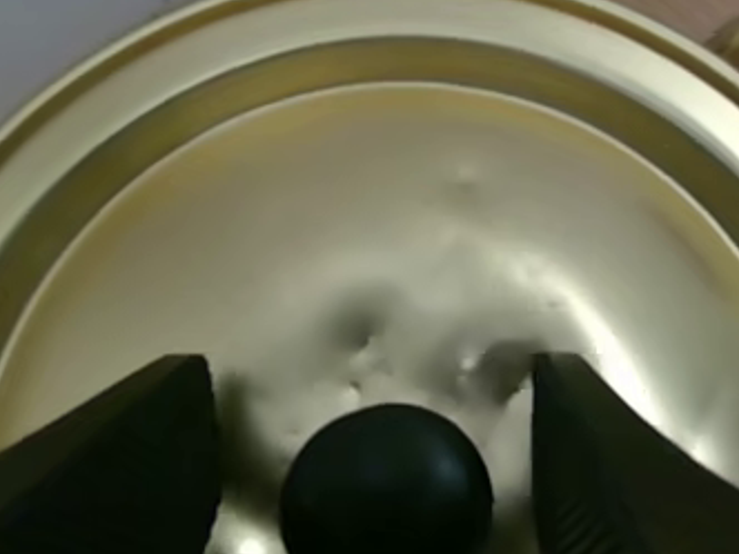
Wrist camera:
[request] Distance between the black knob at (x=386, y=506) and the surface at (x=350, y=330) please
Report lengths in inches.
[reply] Around 1.3 inches.
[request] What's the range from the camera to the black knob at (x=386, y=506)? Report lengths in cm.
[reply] Somewhere near 11.5 centimetres.
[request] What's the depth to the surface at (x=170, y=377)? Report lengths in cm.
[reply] I'd estimate 11.7 centimetres.
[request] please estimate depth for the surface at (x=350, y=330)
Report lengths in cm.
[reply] Roughly 13.9 centimetres from the viewpoint.
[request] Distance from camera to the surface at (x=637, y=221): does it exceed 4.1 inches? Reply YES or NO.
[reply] YES.
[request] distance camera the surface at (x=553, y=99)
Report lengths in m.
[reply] 0.140 metres.
